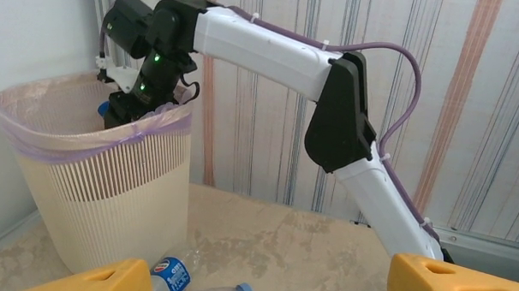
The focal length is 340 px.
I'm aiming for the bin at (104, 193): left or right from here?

left

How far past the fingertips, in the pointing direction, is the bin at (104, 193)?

approx. 30.1 centimetres

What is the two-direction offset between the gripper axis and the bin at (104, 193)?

21.6 centimetres left, then 17.7 centimetres down

